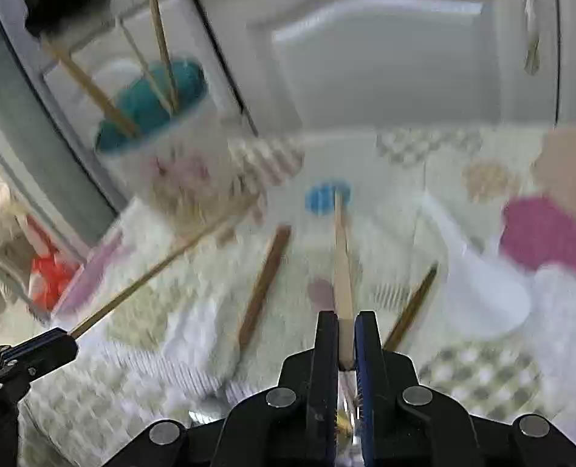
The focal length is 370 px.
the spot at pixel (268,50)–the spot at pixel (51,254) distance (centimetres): 94.1
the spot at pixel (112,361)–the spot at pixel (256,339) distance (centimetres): 13.5
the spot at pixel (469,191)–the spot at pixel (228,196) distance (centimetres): 21.4
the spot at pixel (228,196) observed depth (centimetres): 35.1
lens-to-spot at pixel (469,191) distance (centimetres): 26.8
